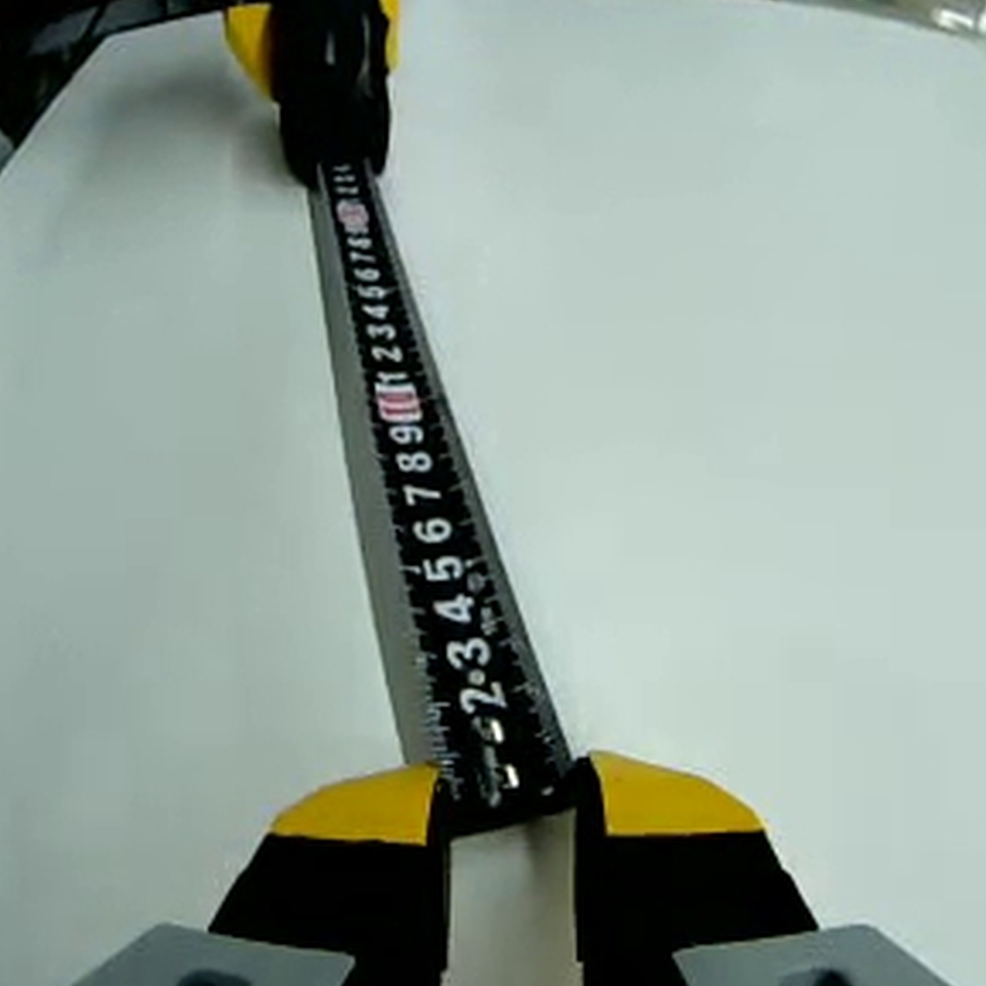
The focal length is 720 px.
the black tape measure near column 496, row 738 how wide
Give it in cm. 2.7
What is the depth value of the black tape measure near column 496, row 738, in cm? 11.6
